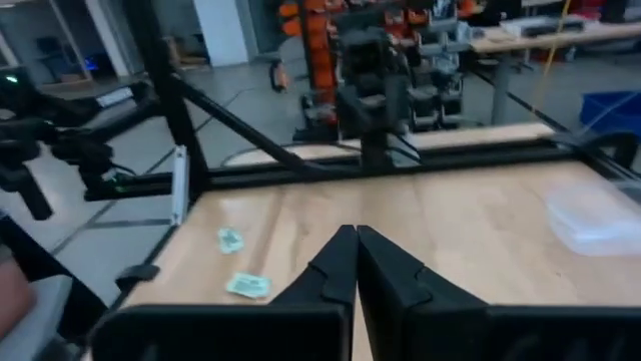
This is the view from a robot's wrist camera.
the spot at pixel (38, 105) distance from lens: 0.59m
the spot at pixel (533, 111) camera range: 2.71m
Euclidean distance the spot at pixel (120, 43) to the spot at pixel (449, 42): 4.82m
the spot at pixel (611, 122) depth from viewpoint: 2.22m
